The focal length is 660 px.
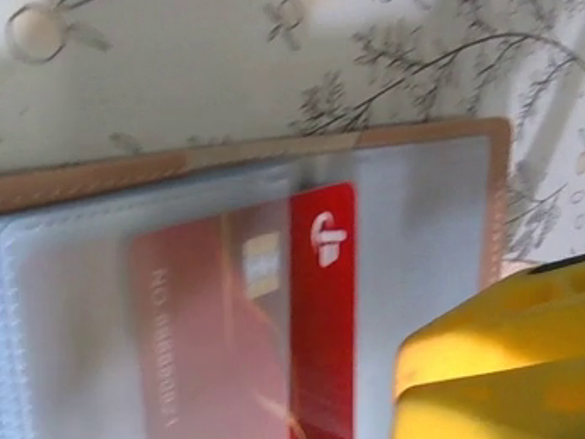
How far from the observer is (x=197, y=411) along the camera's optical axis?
0.11 metres

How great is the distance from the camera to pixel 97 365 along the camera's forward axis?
9.4cm

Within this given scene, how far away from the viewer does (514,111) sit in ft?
0.67

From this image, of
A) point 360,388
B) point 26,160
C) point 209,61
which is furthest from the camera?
point 360,388

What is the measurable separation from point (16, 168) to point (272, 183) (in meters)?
0.04

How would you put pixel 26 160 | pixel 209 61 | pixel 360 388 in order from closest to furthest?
pixel 26 160 → pixel 209 61 → pixel 360 388

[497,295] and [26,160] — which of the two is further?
[497,295]

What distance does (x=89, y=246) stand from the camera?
0.09m

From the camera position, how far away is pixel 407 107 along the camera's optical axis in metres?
0.16

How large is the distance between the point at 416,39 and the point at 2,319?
11.6cm

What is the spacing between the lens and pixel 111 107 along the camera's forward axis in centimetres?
10.4

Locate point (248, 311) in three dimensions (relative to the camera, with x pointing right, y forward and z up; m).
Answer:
(-0.008, 0.115, -0.016)

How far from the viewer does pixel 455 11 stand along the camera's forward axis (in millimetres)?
171

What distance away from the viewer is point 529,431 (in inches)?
3.43

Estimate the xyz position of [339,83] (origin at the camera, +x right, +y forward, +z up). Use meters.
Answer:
(0.010, 0.143, 0.028)

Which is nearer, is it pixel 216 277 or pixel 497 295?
pixel 216 277

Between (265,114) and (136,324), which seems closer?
(136,324)

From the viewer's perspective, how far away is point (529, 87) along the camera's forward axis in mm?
208

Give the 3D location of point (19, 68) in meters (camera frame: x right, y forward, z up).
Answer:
(-0.039, 0.092, 0.021)

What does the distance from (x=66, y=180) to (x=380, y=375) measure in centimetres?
8.7

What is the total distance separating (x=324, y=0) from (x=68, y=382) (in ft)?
0.29

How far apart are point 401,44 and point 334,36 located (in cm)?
2.4
